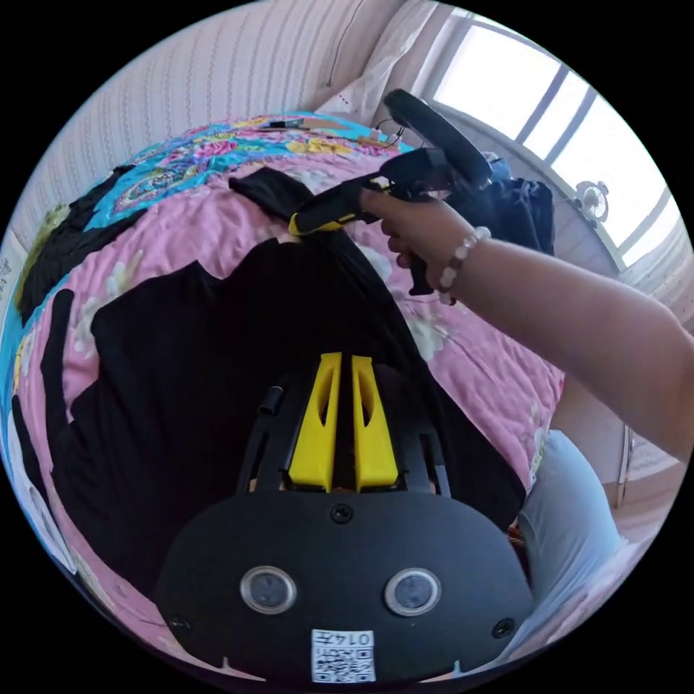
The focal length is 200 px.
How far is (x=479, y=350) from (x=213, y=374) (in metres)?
0.429

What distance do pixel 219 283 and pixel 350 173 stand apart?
1.795ft

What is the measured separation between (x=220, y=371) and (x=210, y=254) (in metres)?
0.221

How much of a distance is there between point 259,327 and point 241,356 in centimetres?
4.5

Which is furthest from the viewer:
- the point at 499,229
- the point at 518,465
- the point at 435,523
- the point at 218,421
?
the point at 499,229

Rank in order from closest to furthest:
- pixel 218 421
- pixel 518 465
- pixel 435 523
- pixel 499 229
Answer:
pixel 435 523
pixel 218 421
pixel 518 465
pixel 499 229

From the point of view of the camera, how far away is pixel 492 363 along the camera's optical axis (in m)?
0.331

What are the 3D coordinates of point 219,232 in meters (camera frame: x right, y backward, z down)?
(-0.248, -0.297, -0.230)

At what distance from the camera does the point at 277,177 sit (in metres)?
0.372

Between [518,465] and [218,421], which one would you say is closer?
[218,421]

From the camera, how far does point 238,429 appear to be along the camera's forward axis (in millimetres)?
209

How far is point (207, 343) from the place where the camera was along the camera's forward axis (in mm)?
233

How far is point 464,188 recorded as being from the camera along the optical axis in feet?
1.251

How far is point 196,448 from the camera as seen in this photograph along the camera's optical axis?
0.609 ft

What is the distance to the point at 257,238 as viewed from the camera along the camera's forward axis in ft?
1.030

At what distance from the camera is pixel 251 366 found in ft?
0.783

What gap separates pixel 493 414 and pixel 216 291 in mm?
492

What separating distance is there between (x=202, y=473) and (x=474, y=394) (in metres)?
0.405

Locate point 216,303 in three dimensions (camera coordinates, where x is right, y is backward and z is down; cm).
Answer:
(-19.3, -25.2, -7.2)

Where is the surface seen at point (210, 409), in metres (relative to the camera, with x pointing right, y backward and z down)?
(-0.168, -0.207, 0.067)

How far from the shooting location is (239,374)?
0.229 meters

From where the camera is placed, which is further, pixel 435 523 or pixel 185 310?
pixel 185 310
